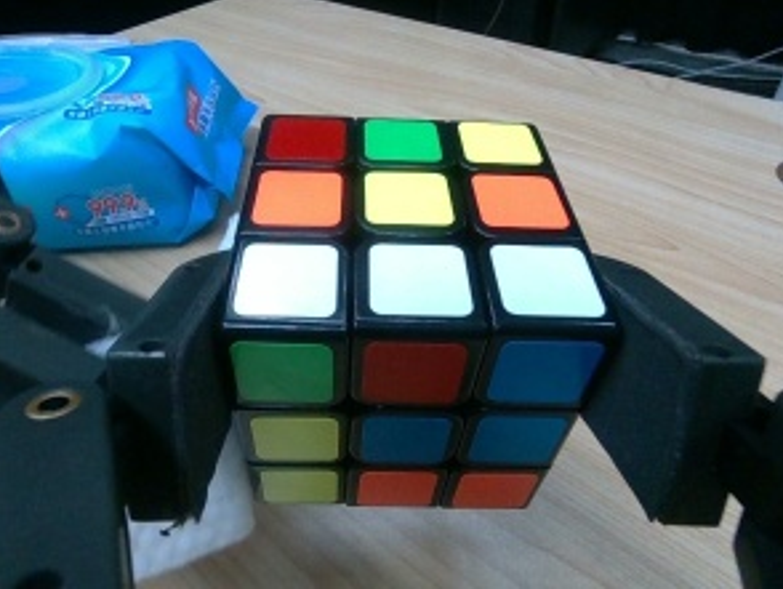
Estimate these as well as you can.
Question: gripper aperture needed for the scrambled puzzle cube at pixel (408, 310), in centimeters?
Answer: 5

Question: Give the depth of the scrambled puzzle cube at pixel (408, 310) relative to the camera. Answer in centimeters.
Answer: 7

